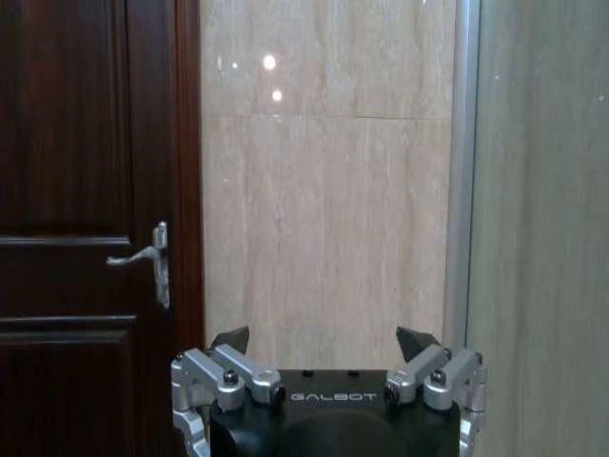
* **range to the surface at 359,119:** 62.9 centimetres
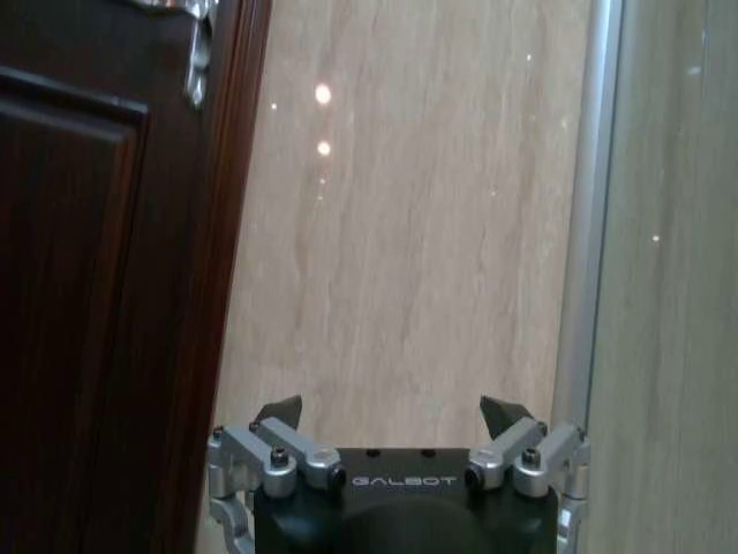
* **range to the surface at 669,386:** 57.1 centimetres
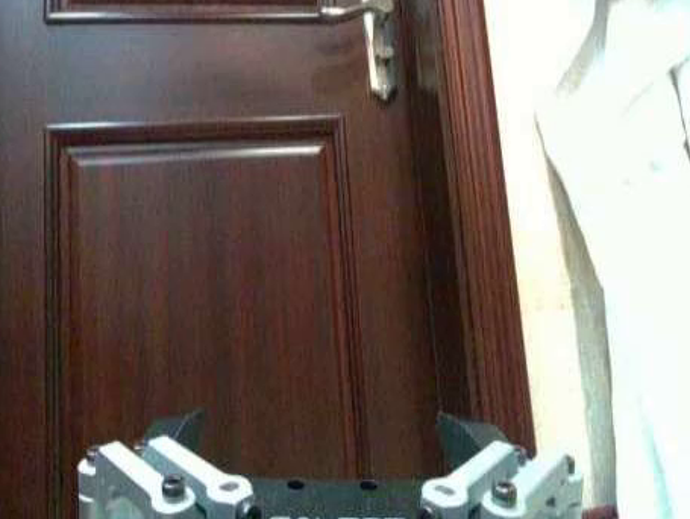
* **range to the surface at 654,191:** 80.4 centimetres
